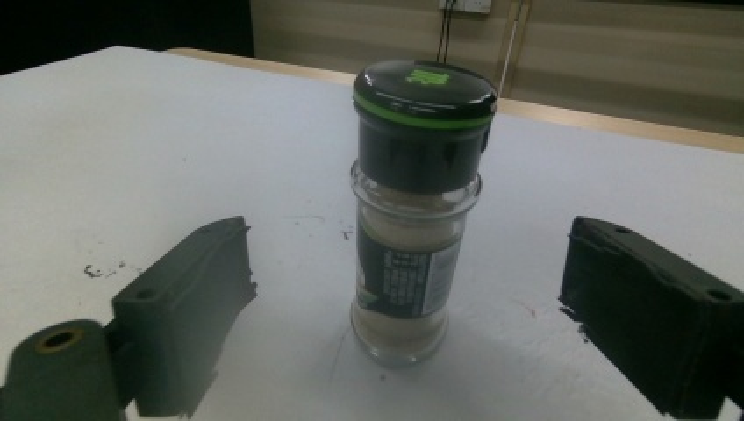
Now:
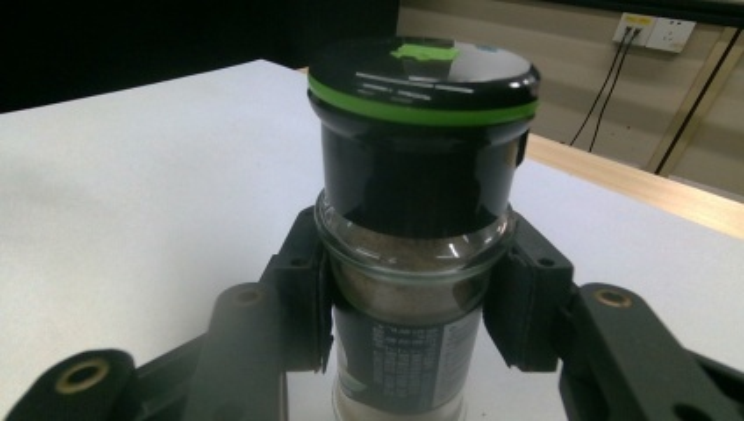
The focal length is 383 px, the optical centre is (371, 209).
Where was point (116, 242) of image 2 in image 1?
[32, 176]
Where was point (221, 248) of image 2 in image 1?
[124, 166]
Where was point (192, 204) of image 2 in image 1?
[89, 147]
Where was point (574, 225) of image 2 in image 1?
hidden
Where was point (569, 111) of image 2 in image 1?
hidden
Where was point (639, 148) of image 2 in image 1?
hidden
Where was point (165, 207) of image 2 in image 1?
[66, 152]
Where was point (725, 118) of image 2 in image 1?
[530, 62]
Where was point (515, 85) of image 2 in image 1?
on the gripper
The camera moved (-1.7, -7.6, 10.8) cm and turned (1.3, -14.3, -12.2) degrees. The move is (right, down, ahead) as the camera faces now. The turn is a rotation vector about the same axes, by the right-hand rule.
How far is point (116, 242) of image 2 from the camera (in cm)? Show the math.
Same point in image 1: (32, 176)
Lens distortion: small
Corrected for the turn = (32, 176) rotated by (-1.3, 14.3, 12.2) degrees = (185, 139)
Disparity in y = 139 - 242 = -103 px
Pixels from centre = 139 - 209 = -70 px
Depth = (focal length * move down - pixels from centre * move ahead) / disparity = (383 * (-7.6) - (-70) * 10.8) / (-103) = (-2910.8 - (-756)) / (-103) = -2154.8 / (-103) = 20.9 cm
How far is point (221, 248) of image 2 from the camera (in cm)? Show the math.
Same point in image 1: (124, 166)
Lens distortion: small
Corrected for the turn = (124, 166) rotated by (-1.3, 14.3, 12.2) degrees = (254, 143)
Disparity in y = 143 - 248 = -105 px
Pixels from centre = 143 - 209 = -66 px
Depth = (focal length * move down - pixels from centre * move ahead) / disparity = (383 * (-7.6) - (-66) * 10.8) / (-105) = (-2910.8 - (-712.8)) / (-105) = -2198 / (-105) = 20.9 cm
